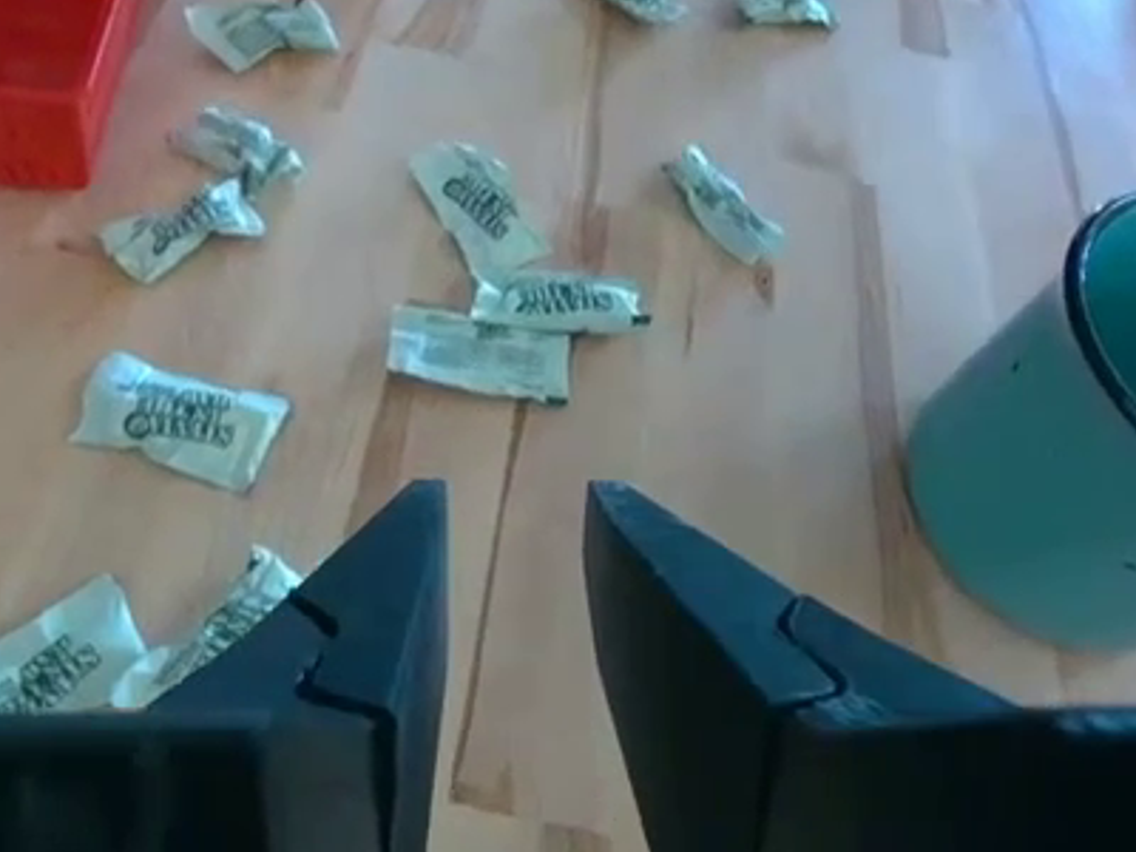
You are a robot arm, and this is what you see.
- Knock the whitish packet at pixel column 200, row 424 into the teal cup: which way does the teal cup go on camera, left or right?
- Right.
- Suppose someone at the camera is told the teal cup is rightward of the whitish packet at pixel column 200, row 424. Were they told the truth?
- Yes.
